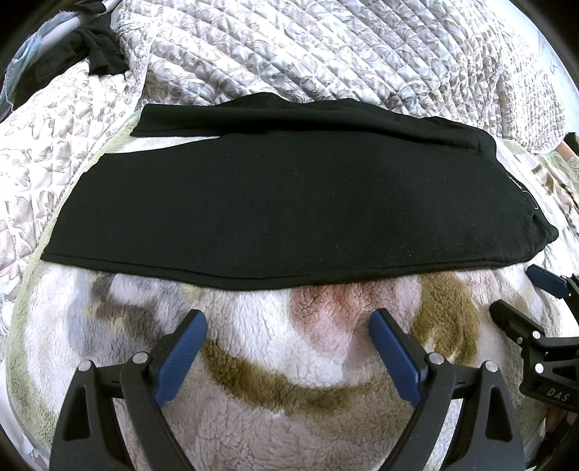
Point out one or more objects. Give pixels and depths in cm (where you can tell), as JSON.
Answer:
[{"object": "quilted floral bedspread", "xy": [326, 47]}, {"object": "fleece blanket", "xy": [290, 362], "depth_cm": 9.5}]

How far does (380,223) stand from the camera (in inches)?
5.33

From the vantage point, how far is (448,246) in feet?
0.407

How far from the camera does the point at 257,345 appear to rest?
101 mm

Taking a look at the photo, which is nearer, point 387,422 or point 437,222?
point 387,422

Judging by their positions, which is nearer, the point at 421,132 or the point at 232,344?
the point at 232,344

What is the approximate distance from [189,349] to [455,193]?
0.780 feet

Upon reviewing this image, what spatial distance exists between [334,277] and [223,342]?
2.65 inches

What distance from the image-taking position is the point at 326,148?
192mm

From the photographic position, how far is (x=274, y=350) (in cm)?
9.9

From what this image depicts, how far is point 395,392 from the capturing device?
0.080 m

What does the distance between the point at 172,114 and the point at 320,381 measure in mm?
322

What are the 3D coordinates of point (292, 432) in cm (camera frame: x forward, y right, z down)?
(7.1, 0.3, 7.8)

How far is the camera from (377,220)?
0.448ft

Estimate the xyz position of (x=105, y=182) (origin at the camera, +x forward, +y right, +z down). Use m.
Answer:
(0.160, -0.181, -0.067)

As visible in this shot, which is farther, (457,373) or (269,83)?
(269,83)

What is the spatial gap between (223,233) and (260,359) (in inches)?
3.05

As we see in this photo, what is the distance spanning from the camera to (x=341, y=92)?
31.4cm
